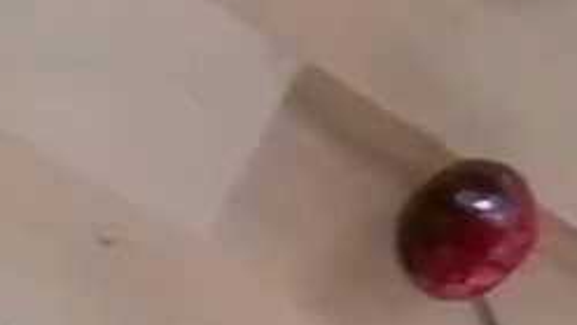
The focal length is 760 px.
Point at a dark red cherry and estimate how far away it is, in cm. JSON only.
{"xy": [468, 227], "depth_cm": 11.8}
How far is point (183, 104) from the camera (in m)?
0.14
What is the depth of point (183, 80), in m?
0.14
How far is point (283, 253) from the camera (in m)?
0.15
